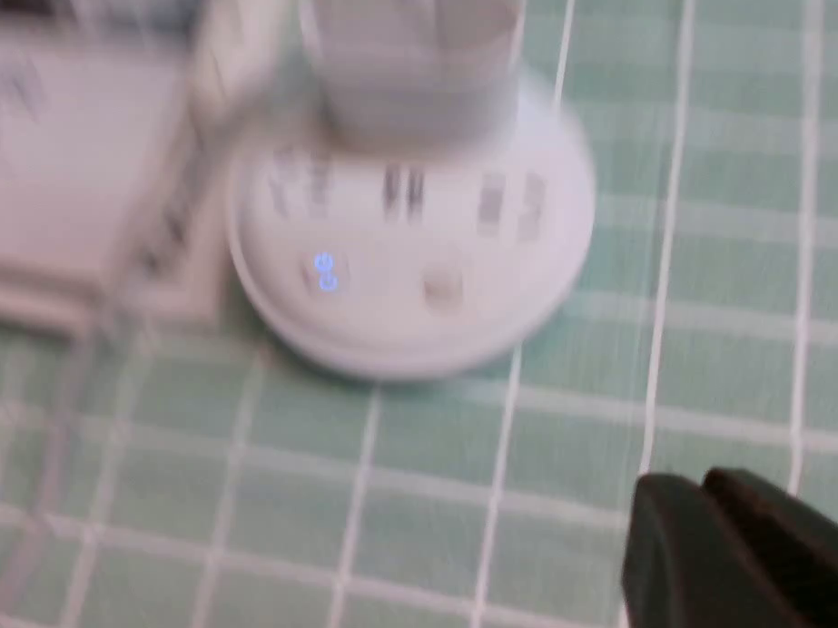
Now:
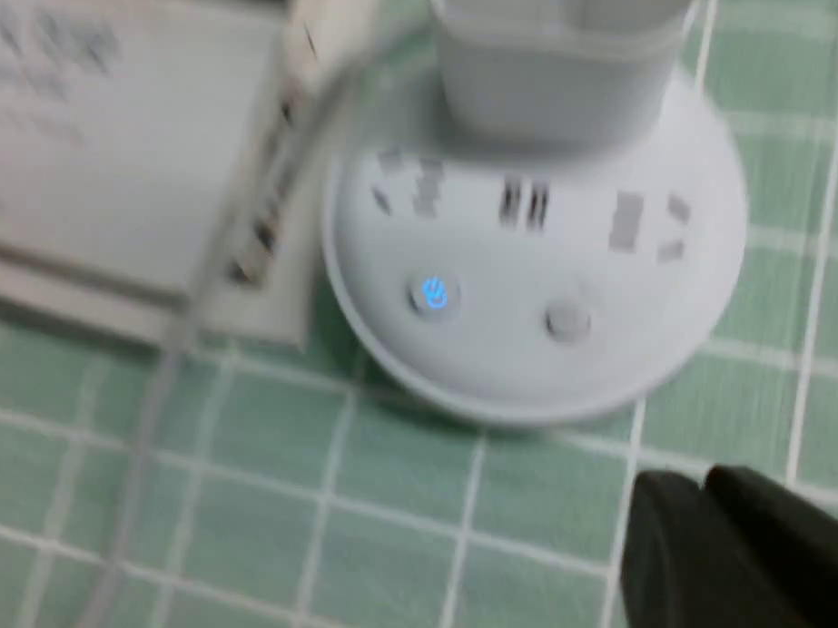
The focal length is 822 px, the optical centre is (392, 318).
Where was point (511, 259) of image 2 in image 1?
[392, 231]
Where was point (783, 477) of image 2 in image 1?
[643, 410]
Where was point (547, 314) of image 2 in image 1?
[426, 281]
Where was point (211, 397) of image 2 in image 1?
[134, 375]
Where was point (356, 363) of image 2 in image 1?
[263, 332]
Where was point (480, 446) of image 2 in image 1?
[376, 396]
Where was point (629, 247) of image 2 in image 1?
[495, 220]
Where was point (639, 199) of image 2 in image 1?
[502, 180]
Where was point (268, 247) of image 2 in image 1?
[180, 239]
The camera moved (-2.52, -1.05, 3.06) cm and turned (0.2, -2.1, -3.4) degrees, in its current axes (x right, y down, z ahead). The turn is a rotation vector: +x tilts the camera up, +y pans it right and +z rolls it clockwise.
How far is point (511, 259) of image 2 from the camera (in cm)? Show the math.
Match in image 1: (392, 231)
Lens distortion: small
Without the rotation = (392, 231) rotated by (-0.2, 2.1, 3.4) degrees = (427, 235)
Shift in x = 427 − 511 = -84 px
Pixels from centre = 427 − 392 = 35 px
Depth = (focal length × move right − pixels from centre × move ahead) / shift = (822 × (-2.52) − 35 × 3.06) / (-84) = (-2071.44 − 107.1) / (-84) = -2178.54 / (-84) = 25.9 cm
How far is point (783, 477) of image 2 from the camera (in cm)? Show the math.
Match in image 1: (643, 410)
Lens distortion: small
Without the rotation = (643, 410) rotated by (-0.2, 2.1, 3.4) degrees = (670, 430)
Shift in x = 670 − 783 = -113 px
Pixels from centre = 670 − 392 = 278 px
Depth = (focal length × move right − pixels from centre × move ahead) / shift = (822 × (-2.52) − 278 × 3.06) / (-113) = (-2071.44 − 850.68) / (-113) = -2922.12 / (-113) = 25.9 cm
